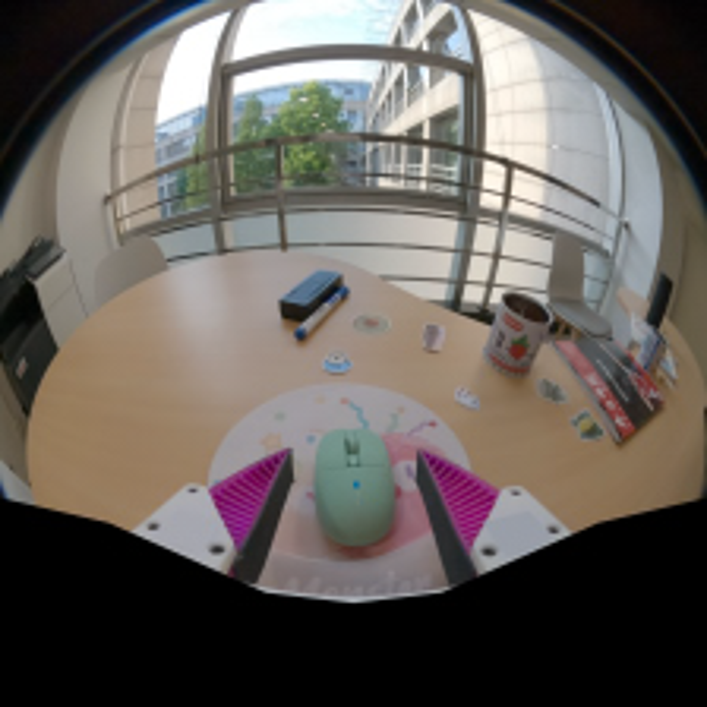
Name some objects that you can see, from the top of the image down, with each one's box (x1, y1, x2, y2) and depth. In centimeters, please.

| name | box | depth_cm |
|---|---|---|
| gray chair | [546, 234, 612, 338] | 112.2 |
| black eraser | [278, 271, 344, 322] | 40.6 |
| white mug | [483, 290, 552, 376] | 26.6 |
| round mouse pad | [354, 316, 391, 335] | 39.3 |
| small sticker | [423, 325, 445, 350] | 37.1 |
| small sticker | [322, 350, 354, 376] | 32.9 |
| small sticker | [537, 379, 568, 404] | 28.9 |
| round mouse pad | [208, 382, 470, 597] | 14.7 |
| small sticker | [454, 388, 480, 410] | 28.3 |
| green computer mouse | [316, 429, 395, 546] | 17.1 |

